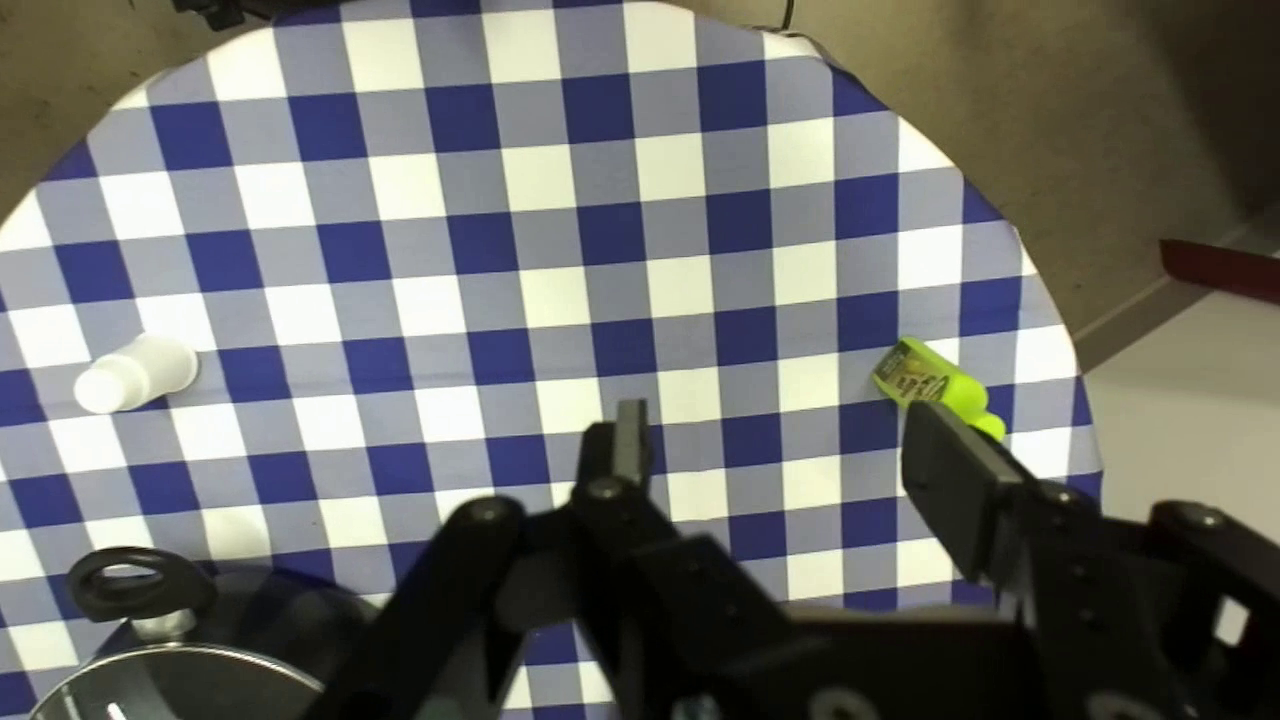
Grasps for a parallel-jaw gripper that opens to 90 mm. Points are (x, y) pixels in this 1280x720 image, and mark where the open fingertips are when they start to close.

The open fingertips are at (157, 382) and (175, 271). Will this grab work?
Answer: No

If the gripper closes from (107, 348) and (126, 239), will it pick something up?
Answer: No

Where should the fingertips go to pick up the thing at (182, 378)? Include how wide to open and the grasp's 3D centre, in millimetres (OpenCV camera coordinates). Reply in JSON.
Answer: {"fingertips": [[70, 358], [191, 394]], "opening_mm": 77, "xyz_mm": [-330, 10, 477]}

